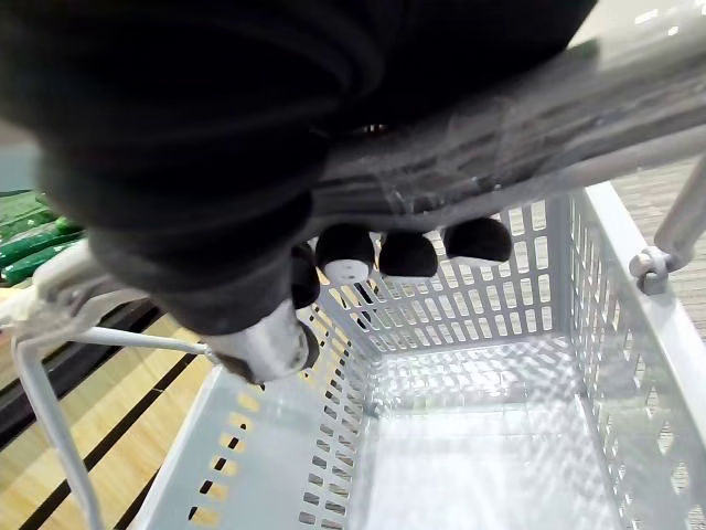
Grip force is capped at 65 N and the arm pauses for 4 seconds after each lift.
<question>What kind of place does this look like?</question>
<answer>Probably a shop or mock store</answer>
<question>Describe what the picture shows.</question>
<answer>A black robotic hand with white parts is at the handle of an empty pale grey plastic basket, with wooden slats and some green items off to the left.</answer>
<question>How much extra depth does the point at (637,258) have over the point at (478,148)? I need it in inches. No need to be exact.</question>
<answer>2</answer>
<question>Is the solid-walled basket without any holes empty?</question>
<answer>It's empty, but its walls do have holes.</answer>
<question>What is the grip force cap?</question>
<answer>65 N</answer>
